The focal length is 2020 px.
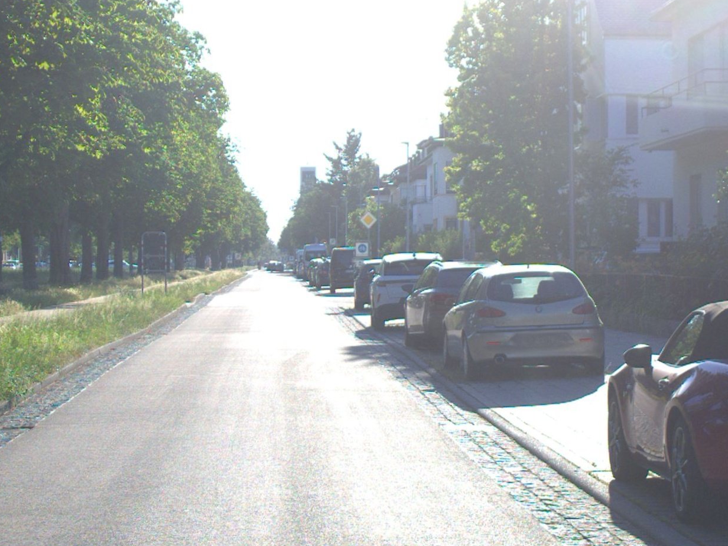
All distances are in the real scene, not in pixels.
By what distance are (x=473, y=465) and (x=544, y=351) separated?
9407 millimetres

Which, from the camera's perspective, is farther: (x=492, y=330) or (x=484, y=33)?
(x=484, y=33)

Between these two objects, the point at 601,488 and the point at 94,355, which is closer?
the point at 601,488

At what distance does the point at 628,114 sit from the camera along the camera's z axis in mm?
57155

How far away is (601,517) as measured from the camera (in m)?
12.1

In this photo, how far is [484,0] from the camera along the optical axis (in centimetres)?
5677

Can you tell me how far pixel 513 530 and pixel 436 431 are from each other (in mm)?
6514

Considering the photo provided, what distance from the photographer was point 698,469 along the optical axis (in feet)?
37.9

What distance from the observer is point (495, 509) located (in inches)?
486

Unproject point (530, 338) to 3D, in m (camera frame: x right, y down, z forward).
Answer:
(2.01, 0.78, 24.51)

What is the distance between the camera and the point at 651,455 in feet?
43.7

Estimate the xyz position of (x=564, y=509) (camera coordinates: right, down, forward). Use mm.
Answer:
(1233, 1447, 12521)

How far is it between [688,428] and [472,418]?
26.6 ft

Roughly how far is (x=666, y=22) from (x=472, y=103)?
6.20 metres

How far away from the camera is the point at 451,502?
12.7 metres

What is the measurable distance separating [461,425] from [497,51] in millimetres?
39024

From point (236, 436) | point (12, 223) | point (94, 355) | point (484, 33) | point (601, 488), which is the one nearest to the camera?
point (601, 488)

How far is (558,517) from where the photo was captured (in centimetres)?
1211

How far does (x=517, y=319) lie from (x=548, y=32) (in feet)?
106

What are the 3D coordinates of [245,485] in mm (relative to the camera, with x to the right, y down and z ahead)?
(-793, 1412, 13531)

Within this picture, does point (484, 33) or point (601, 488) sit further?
point (484, 33)

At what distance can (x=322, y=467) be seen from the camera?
48.5ft

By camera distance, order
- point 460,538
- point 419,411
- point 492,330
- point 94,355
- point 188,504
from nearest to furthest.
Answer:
point 460,538 < point 188,504 < point 419,411 < point 492,330 < point 94,355
